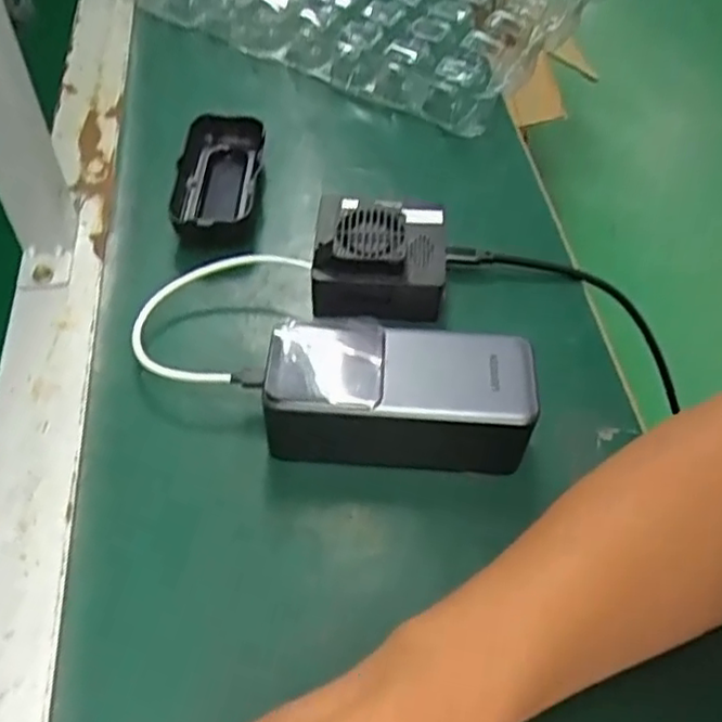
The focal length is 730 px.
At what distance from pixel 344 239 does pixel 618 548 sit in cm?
21.9

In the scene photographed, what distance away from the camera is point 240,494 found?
1.213 ft

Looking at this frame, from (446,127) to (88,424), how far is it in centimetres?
33.0

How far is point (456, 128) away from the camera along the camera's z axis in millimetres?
539

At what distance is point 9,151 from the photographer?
0.402 meters

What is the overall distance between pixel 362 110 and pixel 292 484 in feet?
1.027

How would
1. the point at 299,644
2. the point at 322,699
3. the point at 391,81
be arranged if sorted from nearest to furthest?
the point at 322,699 → the point at 299,644 → the point at 391,81

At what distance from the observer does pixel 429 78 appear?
53.1 cm

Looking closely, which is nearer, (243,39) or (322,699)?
(322,699)

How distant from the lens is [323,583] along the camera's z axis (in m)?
0.353

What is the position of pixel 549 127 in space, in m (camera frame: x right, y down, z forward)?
(0.327, -0.406, 1.278)

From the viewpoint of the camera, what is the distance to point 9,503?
35.4 cm

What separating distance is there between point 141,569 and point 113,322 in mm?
144

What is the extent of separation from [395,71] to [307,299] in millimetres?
215

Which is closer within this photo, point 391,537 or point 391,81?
point 391,537

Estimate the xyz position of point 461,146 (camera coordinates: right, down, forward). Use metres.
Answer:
(0.076, -0.162, 0.556)

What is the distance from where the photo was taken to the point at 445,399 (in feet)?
1.127

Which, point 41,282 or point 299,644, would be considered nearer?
point 299,644

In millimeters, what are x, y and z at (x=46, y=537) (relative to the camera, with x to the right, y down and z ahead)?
(-149, 83, 347)

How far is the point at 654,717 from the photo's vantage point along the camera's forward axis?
0.993 feet

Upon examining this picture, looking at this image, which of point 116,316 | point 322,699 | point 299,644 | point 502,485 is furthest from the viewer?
point 116,316

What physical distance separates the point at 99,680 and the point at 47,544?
0.068m

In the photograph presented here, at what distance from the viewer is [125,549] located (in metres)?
0.348
